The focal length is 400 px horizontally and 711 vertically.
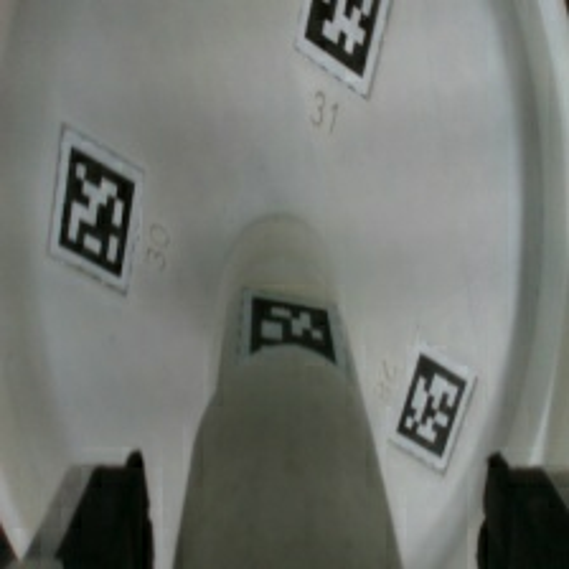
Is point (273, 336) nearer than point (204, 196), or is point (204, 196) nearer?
point (273, 336)

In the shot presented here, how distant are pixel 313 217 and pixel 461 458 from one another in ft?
0.269

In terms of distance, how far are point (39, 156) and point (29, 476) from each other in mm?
66

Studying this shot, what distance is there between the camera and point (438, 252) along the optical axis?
14.2 centimetres

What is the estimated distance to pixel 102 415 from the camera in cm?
14.6

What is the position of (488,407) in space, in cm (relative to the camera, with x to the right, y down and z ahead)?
(7.7, 2.8, 15.5)

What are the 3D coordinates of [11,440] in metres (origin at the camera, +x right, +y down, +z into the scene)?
(-0.097, 0.032, 0.140)

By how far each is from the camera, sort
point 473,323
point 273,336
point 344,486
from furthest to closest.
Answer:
1. point 473,323
2. point 273,336
3. point 344,486

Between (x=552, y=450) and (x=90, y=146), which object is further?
(x=552, y=450)

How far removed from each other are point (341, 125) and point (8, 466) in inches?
5.18

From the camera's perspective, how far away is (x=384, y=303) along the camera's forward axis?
0.144m

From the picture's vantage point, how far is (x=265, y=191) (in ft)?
0.438

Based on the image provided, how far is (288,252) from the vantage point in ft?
0.419

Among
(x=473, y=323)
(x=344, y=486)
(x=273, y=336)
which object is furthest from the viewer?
(x=473, y=323)

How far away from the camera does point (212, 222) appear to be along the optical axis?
0.441 feet

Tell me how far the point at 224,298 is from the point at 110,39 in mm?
56

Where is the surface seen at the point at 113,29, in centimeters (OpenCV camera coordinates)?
(-5.2, -4.2, 12.0)

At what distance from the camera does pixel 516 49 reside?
0.128 m

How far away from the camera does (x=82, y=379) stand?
5.62 inches

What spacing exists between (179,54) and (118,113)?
22 mm

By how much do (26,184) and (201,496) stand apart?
98mm

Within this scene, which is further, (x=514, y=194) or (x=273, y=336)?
(x=514, y=194)

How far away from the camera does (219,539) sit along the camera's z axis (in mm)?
59
